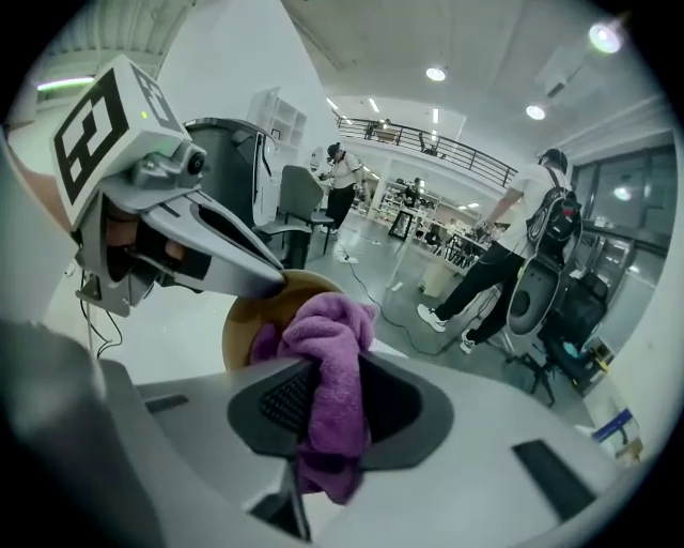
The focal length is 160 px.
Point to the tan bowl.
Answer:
(248, 316)

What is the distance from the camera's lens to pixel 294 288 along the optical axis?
0.13 meters

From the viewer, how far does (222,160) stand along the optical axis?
0.72 metres

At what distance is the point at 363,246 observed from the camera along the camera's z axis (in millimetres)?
2285

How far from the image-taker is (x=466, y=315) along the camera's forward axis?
141.7cm

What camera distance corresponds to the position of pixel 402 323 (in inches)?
42.42

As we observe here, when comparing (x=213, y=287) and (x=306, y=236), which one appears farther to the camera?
(x=306, y=236)

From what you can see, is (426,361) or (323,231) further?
(323,231)

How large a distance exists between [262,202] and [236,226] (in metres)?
1.28

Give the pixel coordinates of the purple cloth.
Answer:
(326, 322)

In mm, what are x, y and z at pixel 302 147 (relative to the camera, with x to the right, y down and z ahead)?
(-673, -2089, 2311)

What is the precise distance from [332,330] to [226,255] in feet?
0.26

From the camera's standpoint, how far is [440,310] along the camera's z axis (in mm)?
1088

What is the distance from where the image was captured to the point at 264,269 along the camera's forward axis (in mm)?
109

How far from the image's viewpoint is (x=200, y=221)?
8.1 centimetres

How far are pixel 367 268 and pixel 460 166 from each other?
14.576 ft

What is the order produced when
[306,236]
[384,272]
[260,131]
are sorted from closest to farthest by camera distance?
[306,236]
[260,131]
[384,272]

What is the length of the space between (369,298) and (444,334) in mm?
658

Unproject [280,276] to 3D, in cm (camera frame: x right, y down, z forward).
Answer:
(-4.9, 0.5, 12.2)
